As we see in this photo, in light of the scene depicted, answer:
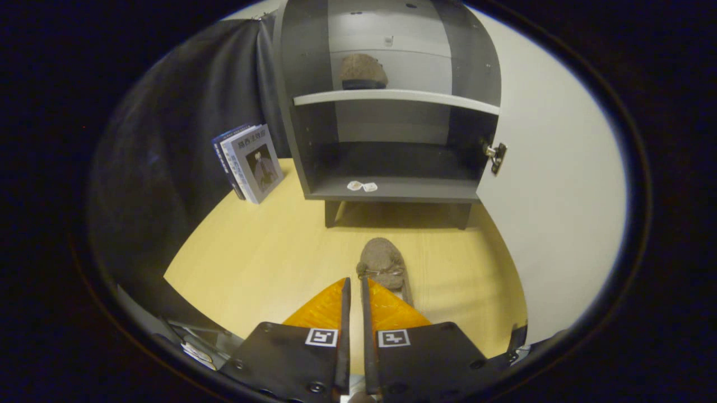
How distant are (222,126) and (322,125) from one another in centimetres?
40.1

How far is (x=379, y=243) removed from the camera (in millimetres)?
258

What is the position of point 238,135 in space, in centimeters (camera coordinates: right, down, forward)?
(-28.5, -19.3, 31.6)

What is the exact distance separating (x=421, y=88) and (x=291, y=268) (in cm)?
57.8

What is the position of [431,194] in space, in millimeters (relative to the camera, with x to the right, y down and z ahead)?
(103, -25, 268)

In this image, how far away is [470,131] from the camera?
30.3 centimetres

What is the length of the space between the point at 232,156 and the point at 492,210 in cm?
48.9

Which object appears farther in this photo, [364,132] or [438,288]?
[364,132]

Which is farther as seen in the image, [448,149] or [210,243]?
[448,149]

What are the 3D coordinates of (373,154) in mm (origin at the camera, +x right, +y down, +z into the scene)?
(24, -143, 403)

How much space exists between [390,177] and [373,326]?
0.272m

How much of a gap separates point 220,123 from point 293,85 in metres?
0.434

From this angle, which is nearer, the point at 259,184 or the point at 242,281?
the point at 242,281

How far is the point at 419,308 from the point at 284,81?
407 mm

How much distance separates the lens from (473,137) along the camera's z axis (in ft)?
0.981

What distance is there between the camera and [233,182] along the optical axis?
378 millimetres

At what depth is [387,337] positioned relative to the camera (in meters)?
0.062

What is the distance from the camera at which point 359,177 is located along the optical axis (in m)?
0.315

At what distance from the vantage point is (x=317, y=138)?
0.300 m

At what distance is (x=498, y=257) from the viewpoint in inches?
10.90

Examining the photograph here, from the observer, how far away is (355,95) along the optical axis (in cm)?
19.3
